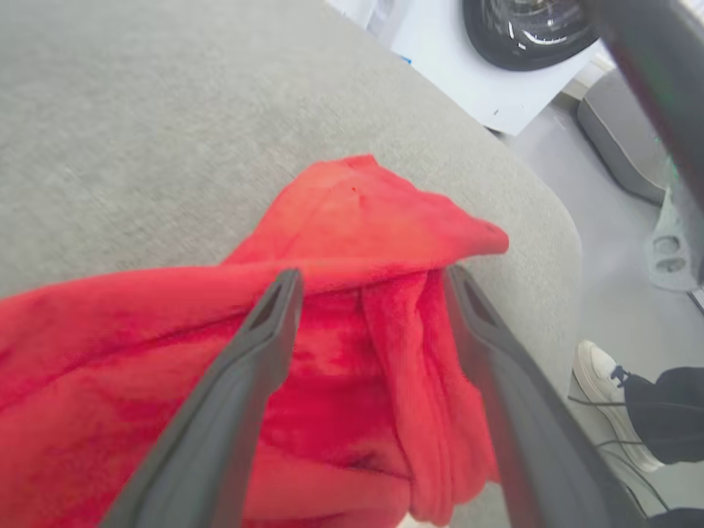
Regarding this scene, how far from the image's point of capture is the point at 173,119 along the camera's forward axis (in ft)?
0.716

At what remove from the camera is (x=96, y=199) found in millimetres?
173

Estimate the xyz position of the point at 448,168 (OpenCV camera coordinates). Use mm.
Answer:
(87, -87, 316)

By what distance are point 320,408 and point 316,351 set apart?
2.5cm

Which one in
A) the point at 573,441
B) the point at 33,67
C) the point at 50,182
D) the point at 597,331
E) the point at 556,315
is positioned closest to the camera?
the point at 573,441

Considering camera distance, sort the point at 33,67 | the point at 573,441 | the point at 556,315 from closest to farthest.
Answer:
1. the point at 573,441
2. the point at 33,67
3. the point at 556,315

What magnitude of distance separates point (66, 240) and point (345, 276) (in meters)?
0.118

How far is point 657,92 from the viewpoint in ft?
0.298

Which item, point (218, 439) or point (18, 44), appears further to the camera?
point (18, 44)

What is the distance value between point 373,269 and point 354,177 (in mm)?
86

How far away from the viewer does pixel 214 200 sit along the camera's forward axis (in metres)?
0.198

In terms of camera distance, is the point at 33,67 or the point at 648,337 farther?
the point at 648,337

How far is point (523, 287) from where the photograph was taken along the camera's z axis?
0.277 metres

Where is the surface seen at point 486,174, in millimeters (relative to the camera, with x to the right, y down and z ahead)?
(132, -88, 337)

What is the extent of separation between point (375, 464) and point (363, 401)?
26 mm

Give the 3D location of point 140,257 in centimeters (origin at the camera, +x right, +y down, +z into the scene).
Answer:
(-9.3, -0.3, 16.6)

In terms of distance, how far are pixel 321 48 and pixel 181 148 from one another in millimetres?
221

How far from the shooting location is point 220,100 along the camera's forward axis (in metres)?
0.245

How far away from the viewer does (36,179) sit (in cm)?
16.8

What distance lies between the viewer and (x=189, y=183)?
197 millimetres

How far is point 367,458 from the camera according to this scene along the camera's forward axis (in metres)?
0.153

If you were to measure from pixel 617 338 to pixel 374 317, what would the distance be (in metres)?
1.256

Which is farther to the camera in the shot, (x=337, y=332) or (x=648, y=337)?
(x=648, y=337)
